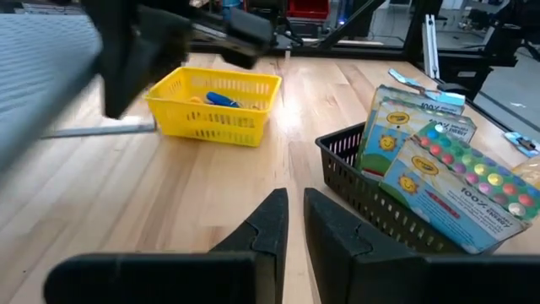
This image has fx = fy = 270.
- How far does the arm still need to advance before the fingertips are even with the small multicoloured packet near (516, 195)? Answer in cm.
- 3.1 centimeters
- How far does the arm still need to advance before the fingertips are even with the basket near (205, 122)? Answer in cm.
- 22.4 centimeters
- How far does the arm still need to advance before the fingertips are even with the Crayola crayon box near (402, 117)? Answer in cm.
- 12.7 centimeters
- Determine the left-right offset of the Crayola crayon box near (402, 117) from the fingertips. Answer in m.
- 0.097 meters to the right
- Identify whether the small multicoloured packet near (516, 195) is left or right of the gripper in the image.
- right
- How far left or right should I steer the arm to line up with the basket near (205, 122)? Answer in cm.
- 9.1 centimeters to the left
